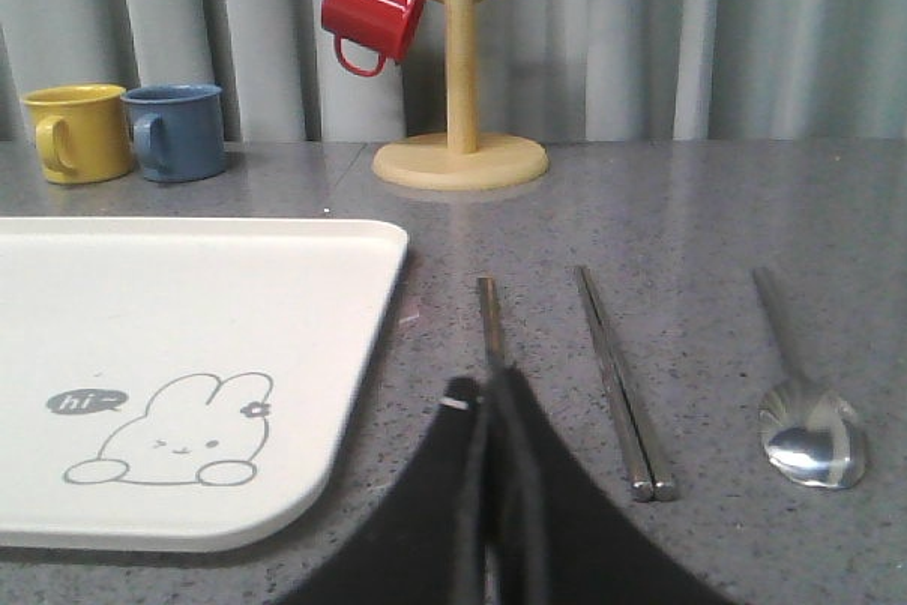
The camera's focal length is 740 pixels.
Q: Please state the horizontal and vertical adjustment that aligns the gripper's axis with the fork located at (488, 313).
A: 0.1 inches to the right, 3.9 inches down
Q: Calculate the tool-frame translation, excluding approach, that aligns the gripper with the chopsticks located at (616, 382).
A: 2.1 inches to the right, 3.8 inches down
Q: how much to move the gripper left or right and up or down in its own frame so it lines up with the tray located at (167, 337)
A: 6.0 inches to the left, 4.0 inches down
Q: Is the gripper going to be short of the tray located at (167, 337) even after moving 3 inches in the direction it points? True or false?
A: true
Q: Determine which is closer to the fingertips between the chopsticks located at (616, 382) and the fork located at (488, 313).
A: the chopsticks
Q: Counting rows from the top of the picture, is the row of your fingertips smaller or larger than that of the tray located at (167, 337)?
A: larger
